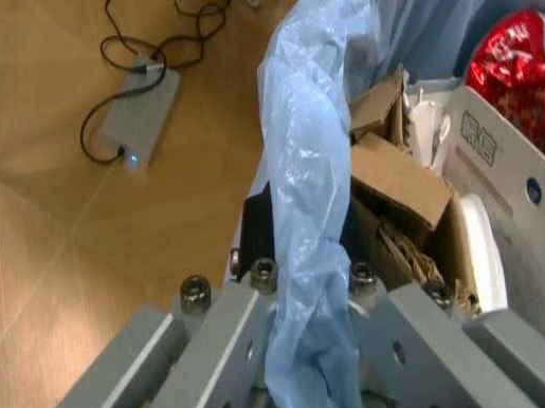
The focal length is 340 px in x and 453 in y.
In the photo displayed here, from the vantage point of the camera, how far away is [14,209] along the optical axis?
30.58 inches

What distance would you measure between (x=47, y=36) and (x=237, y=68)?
1.904ft

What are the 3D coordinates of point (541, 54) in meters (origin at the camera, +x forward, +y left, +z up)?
(0.137, -0.107, 0.045)

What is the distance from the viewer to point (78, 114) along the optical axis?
92.0 cm

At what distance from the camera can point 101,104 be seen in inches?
37.52

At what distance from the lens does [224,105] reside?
43.95 inches

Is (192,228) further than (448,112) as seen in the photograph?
Yes

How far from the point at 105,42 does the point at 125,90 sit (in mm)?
187

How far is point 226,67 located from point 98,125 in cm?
45.2

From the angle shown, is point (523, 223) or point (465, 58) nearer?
point (523, 223)

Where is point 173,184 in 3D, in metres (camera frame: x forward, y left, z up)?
(0.948, 0.276, 0.041)

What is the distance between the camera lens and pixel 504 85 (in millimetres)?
140

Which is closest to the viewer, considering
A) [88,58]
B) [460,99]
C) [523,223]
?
[523,223]

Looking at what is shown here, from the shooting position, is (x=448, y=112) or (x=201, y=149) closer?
(x=448, y=112)

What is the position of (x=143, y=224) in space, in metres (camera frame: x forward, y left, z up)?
(0.877, 0.331, -0.039)

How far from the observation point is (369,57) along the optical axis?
128 millimetres

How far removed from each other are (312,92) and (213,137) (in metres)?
0.992

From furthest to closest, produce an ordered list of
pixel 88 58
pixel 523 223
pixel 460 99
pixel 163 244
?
pixel 88 58 → pixel 163 244 → pixel 460 99 → pixel 523 223

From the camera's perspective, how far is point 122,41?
1058 millimetres

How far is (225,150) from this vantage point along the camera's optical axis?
3.460 ft

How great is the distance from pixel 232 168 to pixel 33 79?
570 millimetres

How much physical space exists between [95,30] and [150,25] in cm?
17.2

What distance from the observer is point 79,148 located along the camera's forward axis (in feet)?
2.904
